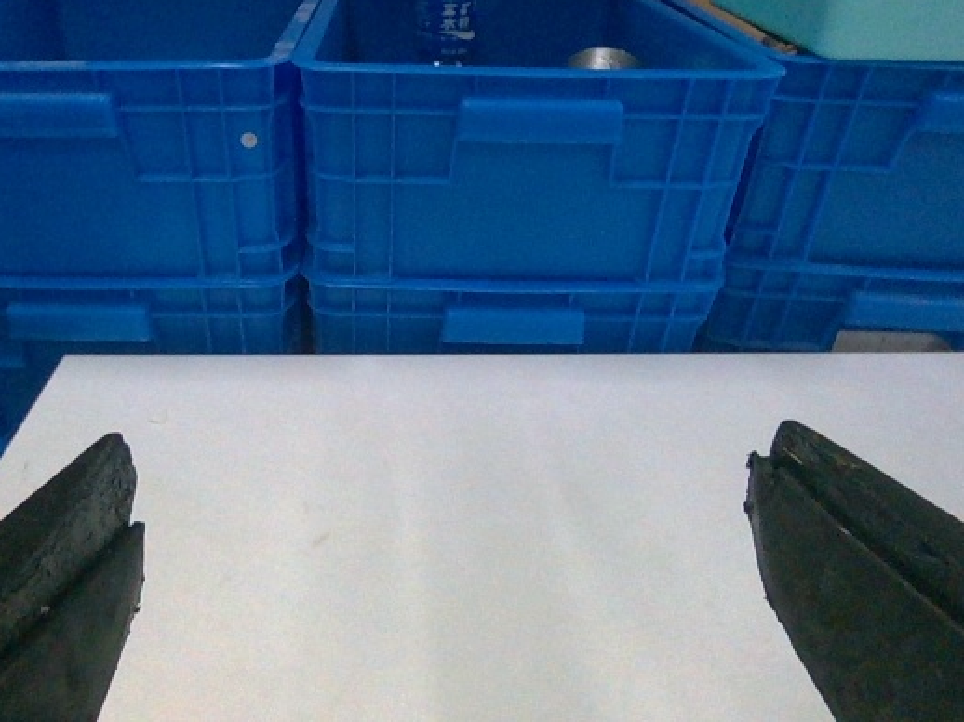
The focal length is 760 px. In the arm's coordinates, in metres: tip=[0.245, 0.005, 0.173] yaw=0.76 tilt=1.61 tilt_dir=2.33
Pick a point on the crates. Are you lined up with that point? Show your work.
Crates: at (536, 164)
Going straight down, the gripper lands: below the picture
Error right in the picture ≈ 0.094 m
Error up in the picture ≈ 0.406 m
Picture right, in the arm's axes = (cos(yaw), sin(yaw)) = (cos(0.76), sin(0.76)) = (0.725, 0.689)
Picture up, in the arm's axes = (-sin(yaw), cos(yaw)) = (-0.689, 0.725)
Move = error right × picture right + error up × picture up = 0.094 × (0.725, 0.689) + 0.406 × (-0.689, 0.725) = (-0.212, 0.359) m
New position = tip + move = (0.245, 0.005) + (-0.212, 0.359) = (0.033, 0.364) m
Length of the move = √((-0.212)² + 0.359²) = 0.417 m
Lined up (within 0.02 m)? 0.417 ≥ 0.02, so no
